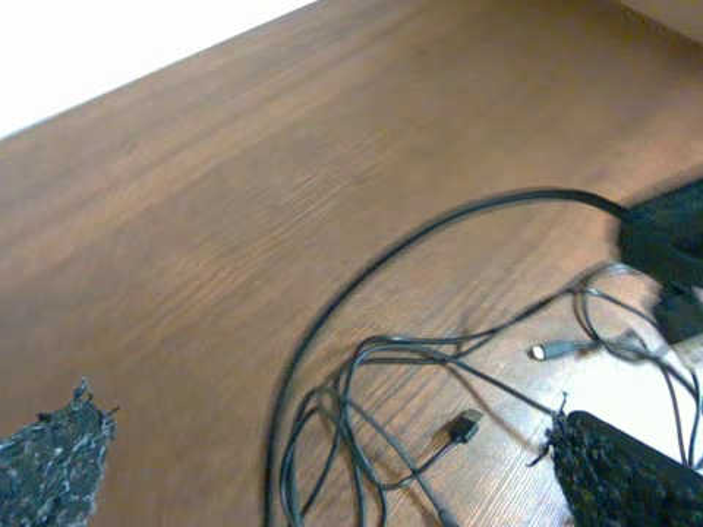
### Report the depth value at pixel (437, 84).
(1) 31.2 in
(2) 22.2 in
(2)

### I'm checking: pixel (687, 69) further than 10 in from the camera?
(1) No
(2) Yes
(2)

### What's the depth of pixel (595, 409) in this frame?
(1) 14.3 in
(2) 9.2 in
(1)

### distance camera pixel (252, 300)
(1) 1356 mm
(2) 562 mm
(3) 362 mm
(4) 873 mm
(3)

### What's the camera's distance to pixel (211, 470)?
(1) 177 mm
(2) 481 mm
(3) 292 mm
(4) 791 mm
(3)

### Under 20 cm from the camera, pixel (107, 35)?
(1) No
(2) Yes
(1)

